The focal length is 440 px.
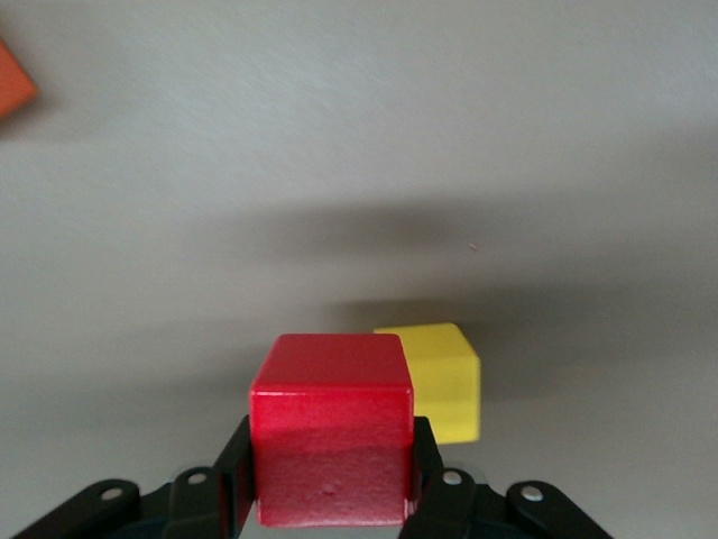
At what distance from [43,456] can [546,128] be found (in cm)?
36.0

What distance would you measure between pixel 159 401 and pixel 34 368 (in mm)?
75

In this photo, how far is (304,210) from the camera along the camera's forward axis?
0.790 feet

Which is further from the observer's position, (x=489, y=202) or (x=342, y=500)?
(x=489, y=202)

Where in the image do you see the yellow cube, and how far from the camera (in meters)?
(443, 383), 0.213 meters

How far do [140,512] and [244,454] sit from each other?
0.03 metres

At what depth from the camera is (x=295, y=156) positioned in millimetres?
233

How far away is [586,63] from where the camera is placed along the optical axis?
0.748 feet

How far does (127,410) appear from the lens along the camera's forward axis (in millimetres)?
267

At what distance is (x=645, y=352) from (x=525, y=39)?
0.20 metres

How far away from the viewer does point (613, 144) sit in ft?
0.78

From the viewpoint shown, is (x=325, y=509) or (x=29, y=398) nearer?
(x=325, y=509)

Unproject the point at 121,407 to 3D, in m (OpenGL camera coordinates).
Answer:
(-0.148, -0.082, -0.266)

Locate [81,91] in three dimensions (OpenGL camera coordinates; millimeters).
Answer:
(-144, 93, -220)

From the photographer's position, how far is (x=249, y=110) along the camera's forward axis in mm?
227

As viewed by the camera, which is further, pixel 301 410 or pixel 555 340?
pixel 555 340

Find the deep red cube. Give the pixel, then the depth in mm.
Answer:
(331, 431), 134 mm

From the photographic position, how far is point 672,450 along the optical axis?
0.29 meters

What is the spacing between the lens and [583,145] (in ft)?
0.78
